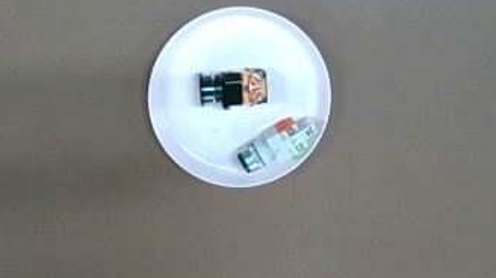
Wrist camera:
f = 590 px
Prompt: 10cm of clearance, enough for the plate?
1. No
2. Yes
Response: 1. No

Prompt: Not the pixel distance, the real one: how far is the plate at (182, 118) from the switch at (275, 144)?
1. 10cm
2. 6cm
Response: 1. 10cm

